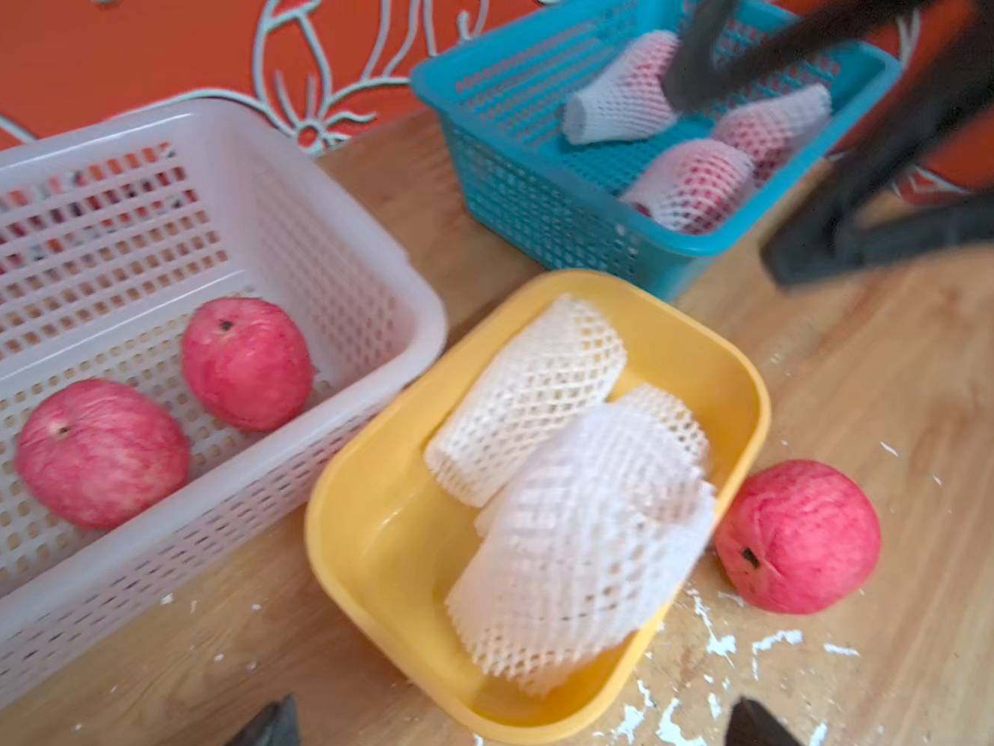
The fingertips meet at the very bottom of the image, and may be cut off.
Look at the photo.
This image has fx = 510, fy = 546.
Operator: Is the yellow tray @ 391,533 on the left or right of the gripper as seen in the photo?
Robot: I'm going with left.
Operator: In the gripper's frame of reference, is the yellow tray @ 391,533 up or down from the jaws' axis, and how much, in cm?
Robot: The gripper should go 9.1 cm down.
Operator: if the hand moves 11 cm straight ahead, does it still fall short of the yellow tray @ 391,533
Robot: yes
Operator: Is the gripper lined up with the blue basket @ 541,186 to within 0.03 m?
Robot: no
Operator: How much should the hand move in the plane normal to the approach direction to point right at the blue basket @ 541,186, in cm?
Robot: Move 2.0 cm right and 7.5 cm up.
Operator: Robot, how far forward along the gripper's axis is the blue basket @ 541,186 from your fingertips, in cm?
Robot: Around 31.8 cm forward.
